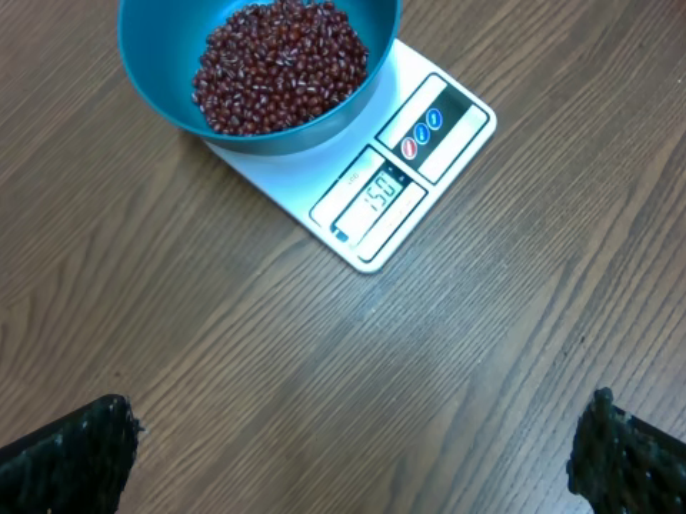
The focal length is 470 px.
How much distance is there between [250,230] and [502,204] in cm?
18.6

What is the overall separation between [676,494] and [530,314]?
0.263 meters

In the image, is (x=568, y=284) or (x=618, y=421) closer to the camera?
(x=618, y=421)

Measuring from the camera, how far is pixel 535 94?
1.136 feet

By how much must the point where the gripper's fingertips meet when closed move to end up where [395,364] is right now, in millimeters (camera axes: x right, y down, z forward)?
(33, 40, 223)

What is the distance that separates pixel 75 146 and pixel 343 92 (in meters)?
0.233

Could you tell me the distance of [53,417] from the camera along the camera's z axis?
33.9cm

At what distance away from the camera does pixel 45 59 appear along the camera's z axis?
40.5cm

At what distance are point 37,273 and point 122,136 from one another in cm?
12.5

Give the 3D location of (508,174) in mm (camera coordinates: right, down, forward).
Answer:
(122, -60, 336)

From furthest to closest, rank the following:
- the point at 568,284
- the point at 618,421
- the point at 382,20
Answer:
1. the point at 568,284
2. the point at 382,20
3. the point at 618,421

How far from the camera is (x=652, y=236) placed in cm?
31.6

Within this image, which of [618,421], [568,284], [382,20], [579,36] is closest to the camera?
[618,421]

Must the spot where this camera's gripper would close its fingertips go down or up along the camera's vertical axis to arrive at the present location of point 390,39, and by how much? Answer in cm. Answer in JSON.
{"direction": "up", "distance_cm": 15.4}

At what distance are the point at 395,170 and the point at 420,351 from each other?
12.8 centimetres

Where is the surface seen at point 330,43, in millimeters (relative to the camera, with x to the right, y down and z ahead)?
(-8, -143, 312)

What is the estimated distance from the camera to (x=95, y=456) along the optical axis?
0.276ft

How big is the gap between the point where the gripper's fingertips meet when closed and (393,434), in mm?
233

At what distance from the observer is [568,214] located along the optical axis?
325mm

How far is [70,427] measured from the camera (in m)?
0.078

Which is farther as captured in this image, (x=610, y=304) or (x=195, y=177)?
(x=195, y=177)

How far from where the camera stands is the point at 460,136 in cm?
32.9

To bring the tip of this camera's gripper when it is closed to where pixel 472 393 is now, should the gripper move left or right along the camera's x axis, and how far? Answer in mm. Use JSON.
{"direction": "right", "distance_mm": 84}

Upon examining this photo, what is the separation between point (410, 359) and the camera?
31.8 cm

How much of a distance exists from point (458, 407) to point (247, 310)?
0.530 ft

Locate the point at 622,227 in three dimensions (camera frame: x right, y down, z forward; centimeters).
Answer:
(19.8, -2.1, 31.9)

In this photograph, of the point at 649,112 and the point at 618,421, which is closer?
the point at 618,421
